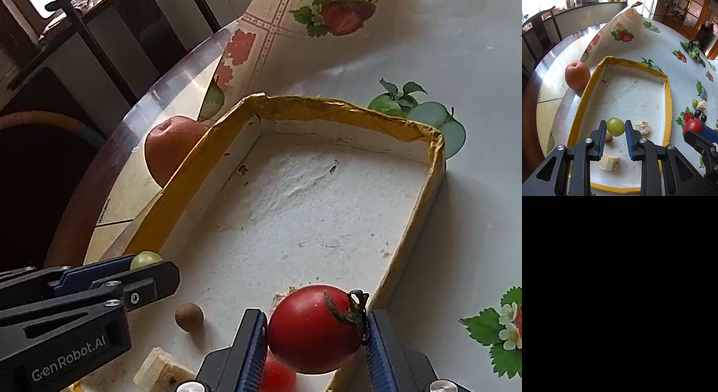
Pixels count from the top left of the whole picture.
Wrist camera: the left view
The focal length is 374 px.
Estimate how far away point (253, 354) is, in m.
0.099
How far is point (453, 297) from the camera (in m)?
0.223
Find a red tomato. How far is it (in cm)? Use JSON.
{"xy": [314, 329], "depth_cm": 11.1}
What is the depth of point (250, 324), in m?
0.111
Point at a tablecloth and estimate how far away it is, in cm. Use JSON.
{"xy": [515, 97], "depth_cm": 26.7}
